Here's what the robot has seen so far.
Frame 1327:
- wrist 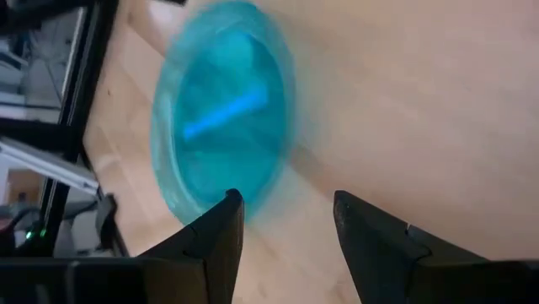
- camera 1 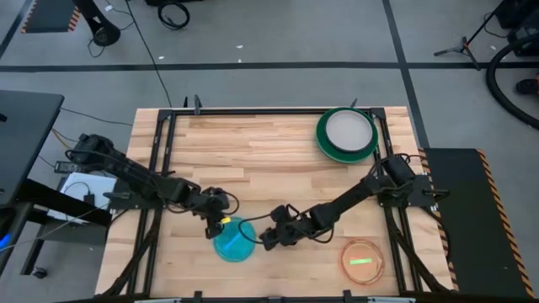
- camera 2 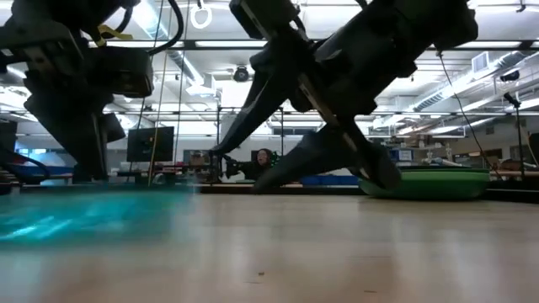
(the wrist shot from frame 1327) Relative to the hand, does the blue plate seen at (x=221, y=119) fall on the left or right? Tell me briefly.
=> It's left for the blue plate seen at (x=221, y=119).
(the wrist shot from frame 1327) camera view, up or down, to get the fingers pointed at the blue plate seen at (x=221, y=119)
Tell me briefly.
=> Should be up.
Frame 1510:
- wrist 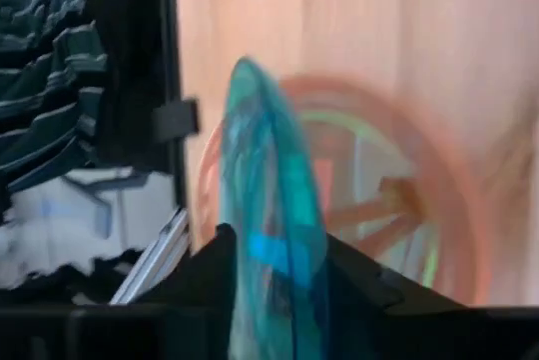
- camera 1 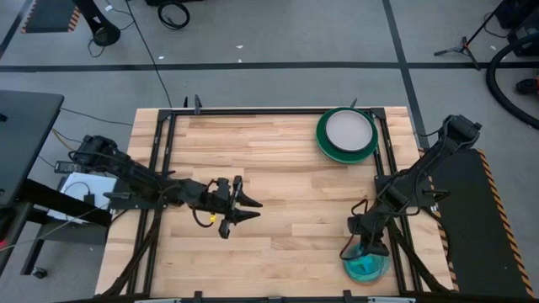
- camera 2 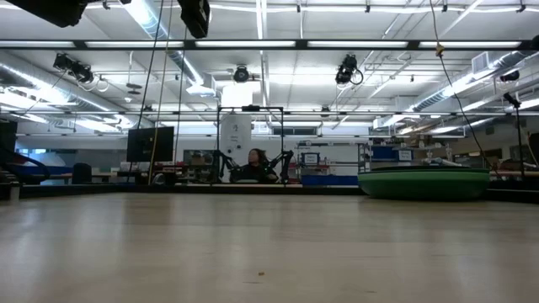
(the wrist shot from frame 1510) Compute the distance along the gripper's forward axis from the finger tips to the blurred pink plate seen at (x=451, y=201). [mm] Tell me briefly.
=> Something like 25 millimetres.
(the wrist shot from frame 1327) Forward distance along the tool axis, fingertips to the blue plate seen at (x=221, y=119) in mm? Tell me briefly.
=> 92 millimetres more.
